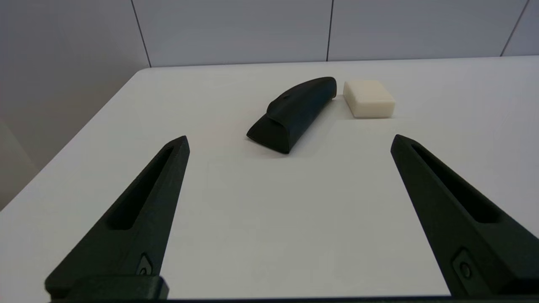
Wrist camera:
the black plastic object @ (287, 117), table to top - 3.9 cm
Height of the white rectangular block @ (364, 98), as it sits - 2.9 cm
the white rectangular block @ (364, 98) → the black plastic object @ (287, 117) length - 13.7 cm
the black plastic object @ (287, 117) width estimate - 6.3 cm
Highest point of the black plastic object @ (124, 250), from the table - 15.6 cm
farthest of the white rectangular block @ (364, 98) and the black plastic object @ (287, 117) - The white rectangular block
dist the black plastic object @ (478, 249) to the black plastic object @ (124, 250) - 9.1 cm
